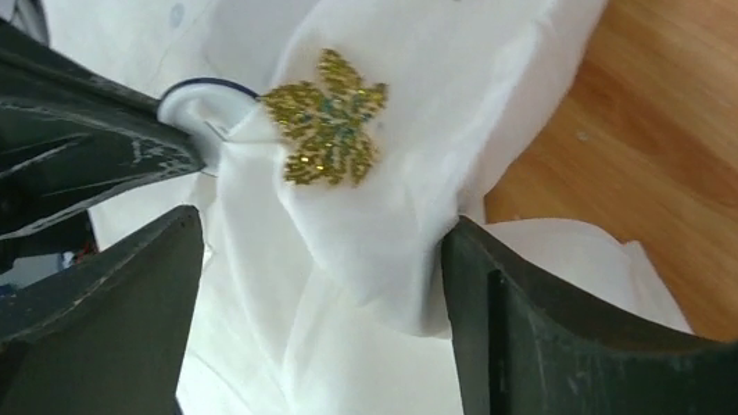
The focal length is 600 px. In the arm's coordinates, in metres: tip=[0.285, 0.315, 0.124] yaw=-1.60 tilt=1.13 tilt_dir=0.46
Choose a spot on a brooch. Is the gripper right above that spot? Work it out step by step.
Brooch: pixel (323, 136)
Where the gripper would land: (352, 218)
Error right in the picture ≈ -0.014 m
Error up in the picture ≈ 0.023 m
Picture right, in the arm's axes = (cos(yaw), sin(yaw)) = (cos(-1.60), sin(-1.60)) = (-0.029, -1.000)
Picture up, in the arm's axes = (-sin(yaw), cos(yaw)) = (1.000, -0.029)
Move = error right · picture right + error up · picture up = -0.014 · (-0.029, -1.000) + 0.023 · (1.000, -0.029) = (0.023, 0.013) m
Target = tip + move = (0.285, 0.315) + (0.023, 0.013) = (0.308, 0.328) m
Distance to move = √(0.023² + 0.013²) = 0.026 m
Lined up (within 0.02 m)? 0.026 ≥ 0.02, so no
